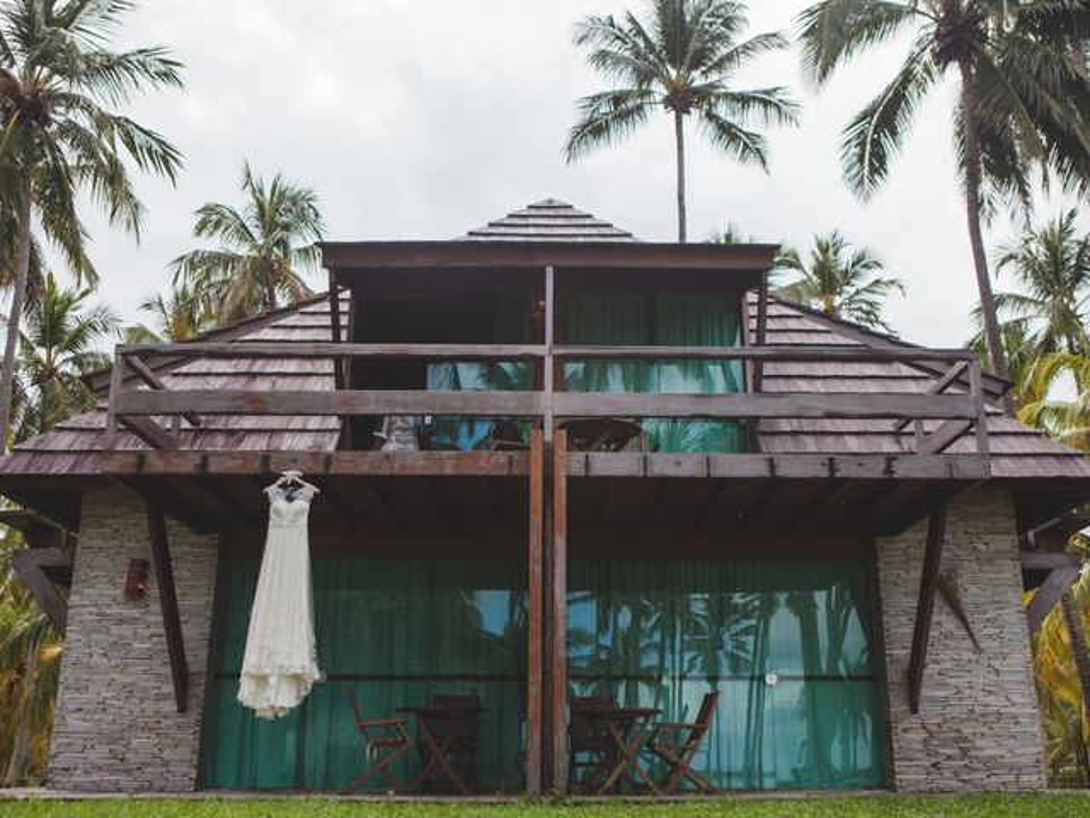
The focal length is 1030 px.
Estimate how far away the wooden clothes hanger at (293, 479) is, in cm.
716.4
